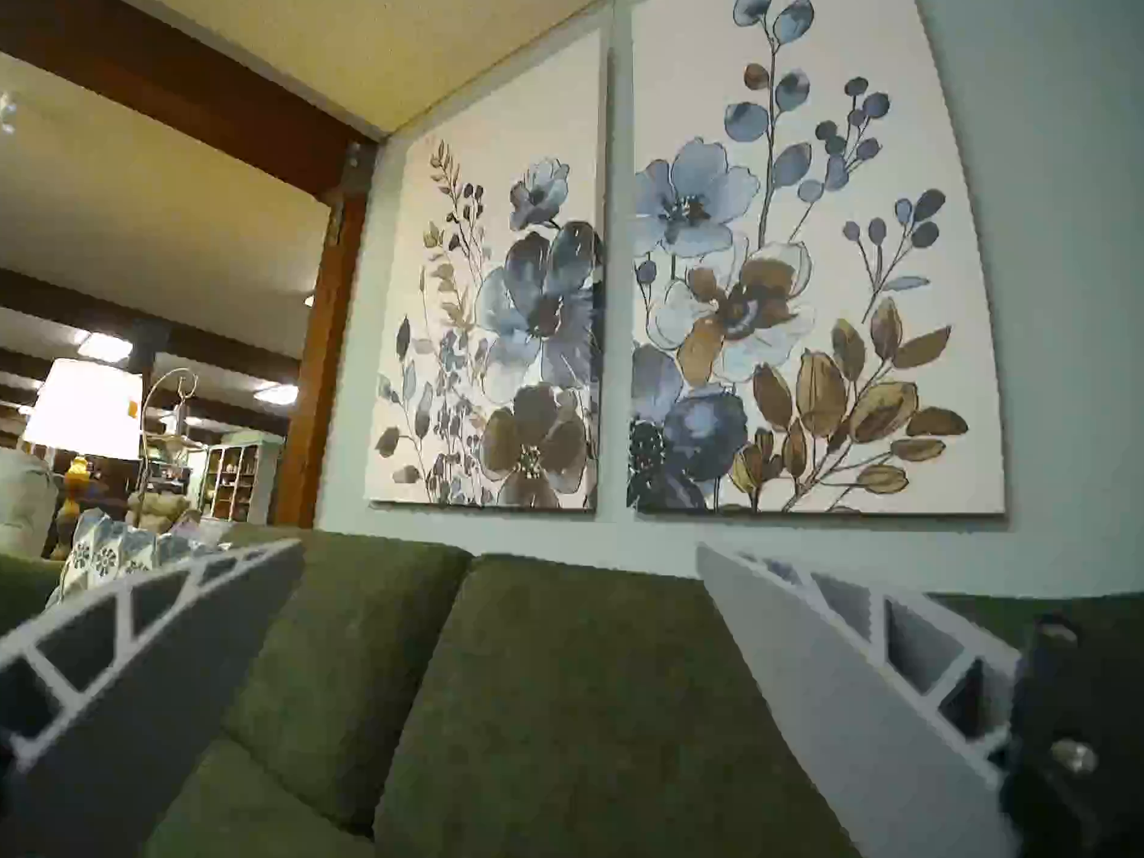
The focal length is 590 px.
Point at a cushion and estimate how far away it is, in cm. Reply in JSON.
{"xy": [324, 702], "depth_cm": 92.7}
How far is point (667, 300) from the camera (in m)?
1.149
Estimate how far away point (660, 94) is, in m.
1.266
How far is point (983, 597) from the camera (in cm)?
49.9
